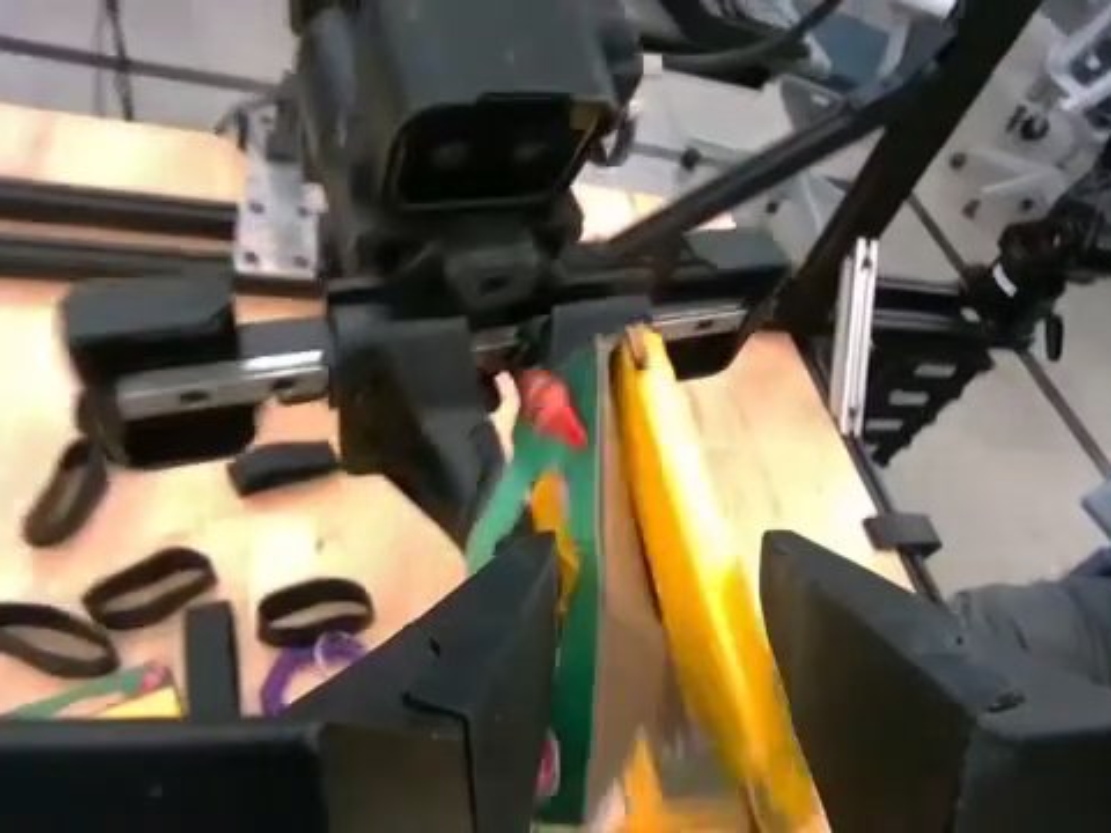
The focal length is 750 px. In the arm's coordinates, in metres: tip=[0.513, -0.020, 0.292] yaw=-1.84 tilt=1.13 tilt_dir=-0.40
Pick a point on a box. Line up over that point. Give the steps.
Box: at (658, 510)
Spot straight below the gripper: (663, 554)
Offset right in the image ≈ -0.002 m
Offset up in the image ≈ 0.004 m
Image right, in the arm's axes = (cos(yaw), sin(yaw)) = (cos(-1.84), sin(-1.84)) = (-0.266, -0.964)
Image up, in the arm's axes = (-sin(yaw), cos(yaw)) = (0.964, -0.266)
Move = offset right × image right + offset up × image up = -0.002 × (-0.266, -0.964) + 0.004 × (0.964, -0.266) = (0.004, 0.001) m
Target = tip + move = (0.513, -0.020) + (0.004, 0.001) = (0.517, -0.019) m
Distance to move = √(0.004² + 0.001²) = 0.004 m
Lined up before the move (within 0.02 m)? 0.004 < 0.02, so yes
